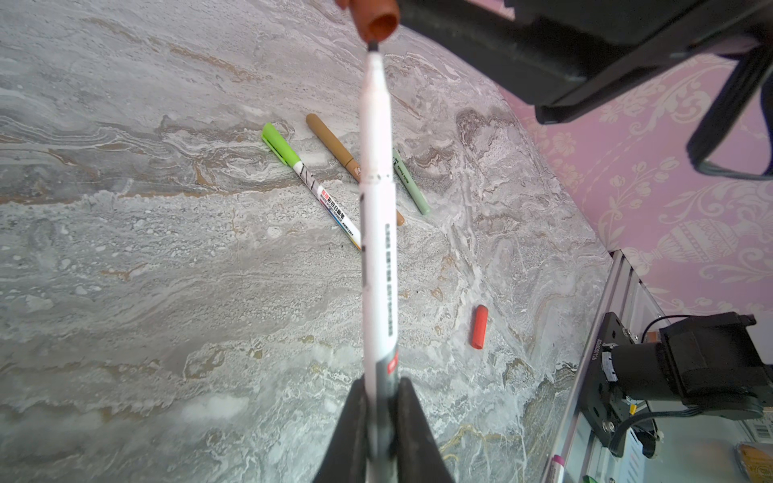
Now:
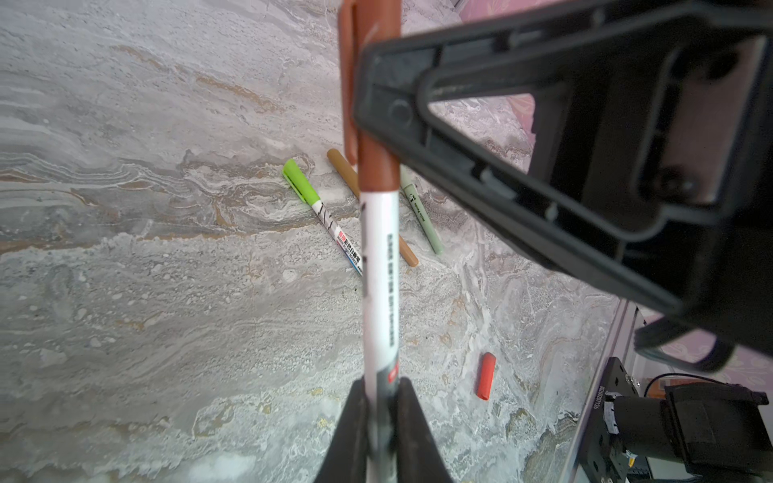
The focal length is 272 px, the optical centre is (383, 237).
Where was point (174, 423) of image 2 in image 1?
[165, 366]
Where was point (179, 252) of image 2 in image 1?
[161, 209]
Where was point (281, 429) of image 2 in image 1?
[273, 373]
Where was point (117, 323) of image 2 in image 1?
[102, 273]
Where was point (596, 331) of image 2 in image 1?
[591, 288]
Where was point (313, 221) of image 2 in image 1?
[295, 182]
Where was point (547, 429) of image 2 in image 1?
[545, 378]
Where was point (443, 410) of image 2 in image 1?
[438, 358]
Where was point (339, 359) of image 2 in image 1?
[329, 310]
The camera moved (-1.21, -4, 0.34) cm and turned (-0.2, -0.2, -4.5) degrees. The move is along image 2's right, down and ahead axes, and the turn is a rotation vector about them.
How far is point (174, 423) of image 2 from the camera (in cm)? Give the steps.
Same point in image 1: (165, 366)
Lens distortion: small, but non-square pixels can throw off triangulation
Depth ~ 15.3 cm
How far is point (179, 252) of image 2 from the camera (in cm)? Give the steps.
Same point in image 1: (161, 209)
Lens distortion: small
Without the rotation = (161, 209) rotated by (0.2, 0.2, 4.5) degrees = (165, 191)
Parallax in y = 191 - 252 = -61 px
Pixels from centre = 191 - 237 = -46 px
Depth = (focal length * move down - pixels from centre * move ahead) / parallax = (272 * (-4) - (-46) * 0.34) / (-61) = (-1088 - (-15.64)) / (-61) = -1072.36 / (-61) = 17.6 cm
